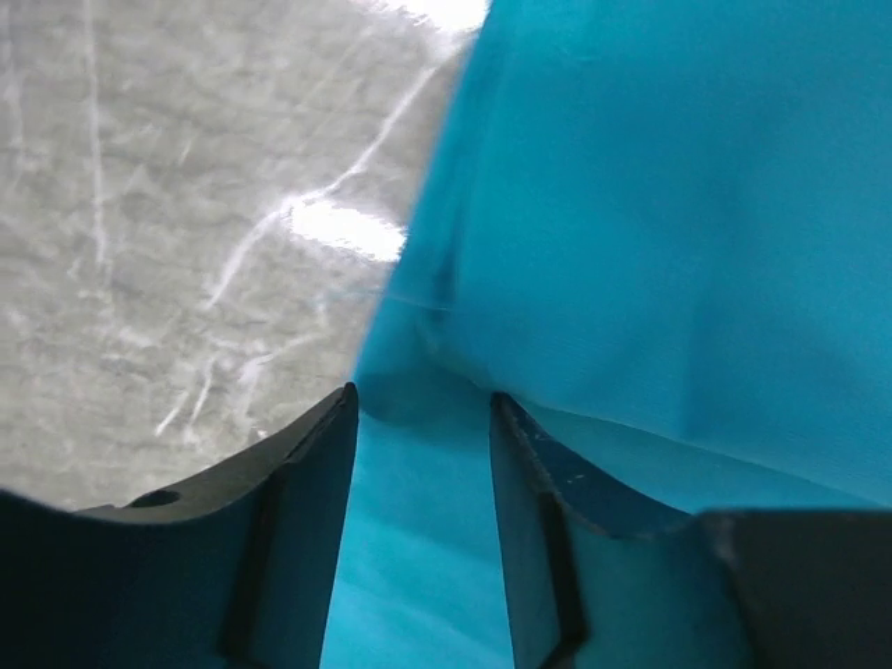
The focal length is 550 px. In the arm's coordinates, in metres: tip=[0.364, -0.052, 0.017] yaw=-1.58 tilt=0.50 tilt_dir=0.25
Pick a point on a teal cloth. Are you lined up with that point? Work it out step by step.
Teal cloth: pixel (648, 250)
Going straight down, the gripper lands at: (425, 395)
Offset right in the image ≈ 0.053 m
Offset up in the image ≈ 0.045 m
Image right, in the arm's axes = (cos(yaw), sin(yaw)) = (cos(-1.58), sin(-1.58)) = (-0.009, -1.000)
Image up, in the arm's axes = (-sin(yaw), cos(yaw)) = (1.000, -0.009)
Move = offset right × image right + offset up × image up = 0.053 × (-0.009, -1.000) + 0.045 × (1.000, -0.009) = (0.045, -0.053) m
New position = tip + move = (0.364, -0.052) + (0.045, -0.053) = (0.409, -0.105) m
Distance to move = √(0.045² + (-0.053)²) = 0.070 m
Lined up (within 0.02 m)? 0.070 ≥ 0.02, so no
